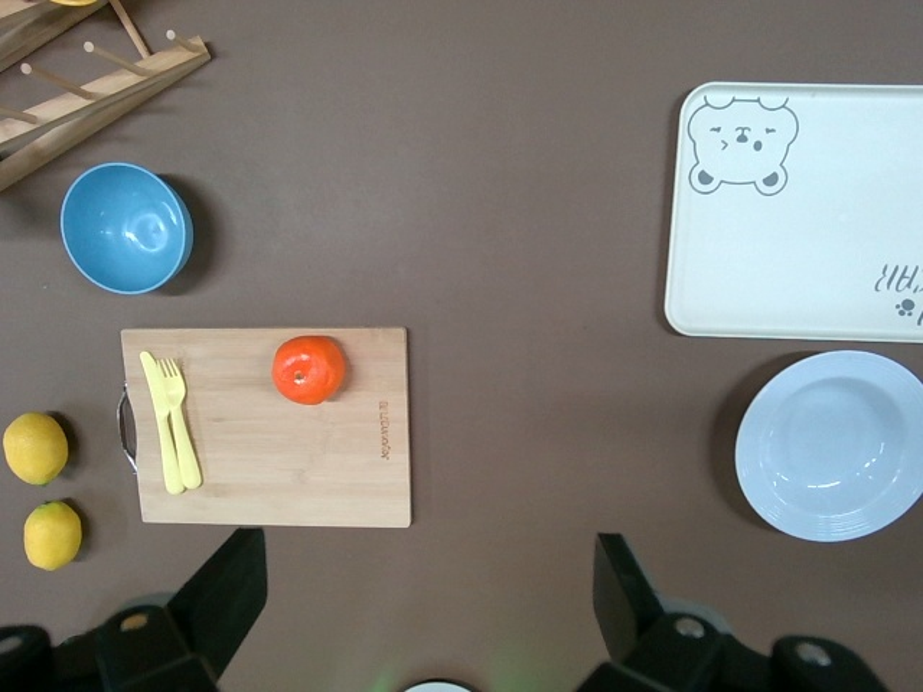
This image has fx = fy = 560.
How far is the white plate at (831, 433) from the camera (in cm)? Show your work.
Physical size ≈ 22.0 cm
Edge pixels: (829, 353), (829, 541)
Size in pixels = 541 − 353 = 188 px
Depth = focal length × physical size / size in pixels = 560 × 22.0 / 188 = 65.5 cm
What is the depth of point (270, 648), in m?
0.712
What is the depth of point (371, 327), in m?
0.631
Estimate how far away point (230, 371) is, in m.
0.642
